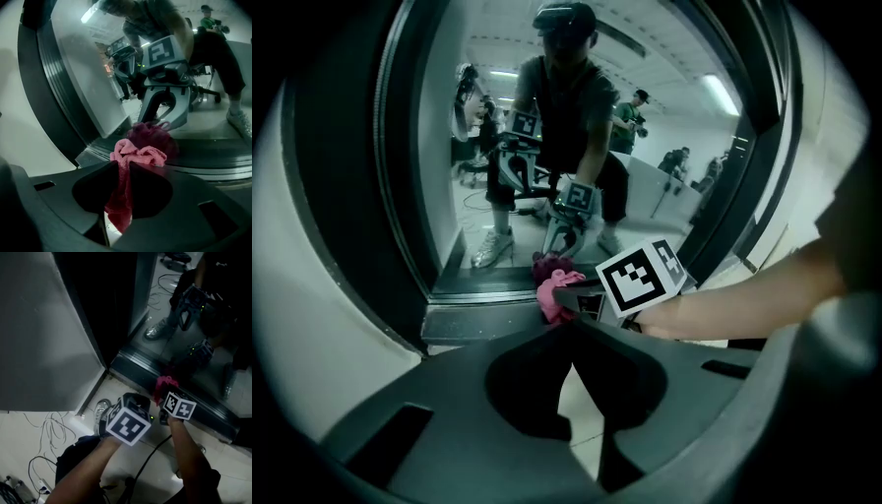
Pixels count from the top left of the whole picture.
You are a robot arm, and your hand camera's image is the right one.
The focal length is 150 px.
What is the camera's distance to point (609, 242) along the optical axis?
78.6 cm

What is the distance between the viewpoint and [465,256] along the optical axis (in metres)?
0.55

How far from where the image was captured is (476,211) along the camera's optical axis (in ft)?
2.80

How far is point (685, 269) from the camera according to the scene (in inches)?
21.36

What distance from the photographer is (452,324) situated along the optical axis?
0.684 ft

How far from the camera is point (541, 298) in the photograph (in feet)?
0.85

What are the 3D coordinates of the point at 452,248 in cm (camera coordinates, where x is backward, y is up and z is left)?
(-41.1, 0.7, 38.2)

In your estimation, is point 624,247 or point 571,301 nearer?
point 571,301

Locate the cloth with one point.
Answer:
(552, 295)

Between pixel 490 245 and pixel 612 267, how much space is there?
562 millimetres

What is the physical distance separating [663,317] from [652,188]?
1246mm

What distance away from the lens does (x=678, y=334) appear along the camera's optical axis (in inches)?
5.45

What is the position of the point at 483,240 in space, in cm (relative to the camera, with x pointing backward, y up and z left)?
(-65.7, 4.8, 41.2)

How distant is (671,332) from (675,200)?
1577 millimetres

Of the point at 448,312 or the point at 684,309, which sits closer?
the point at 684,309

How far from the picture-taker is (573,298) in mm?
216

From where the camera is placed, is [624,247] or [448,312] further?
[624,247]

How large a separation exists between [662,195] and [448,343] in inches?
61.94
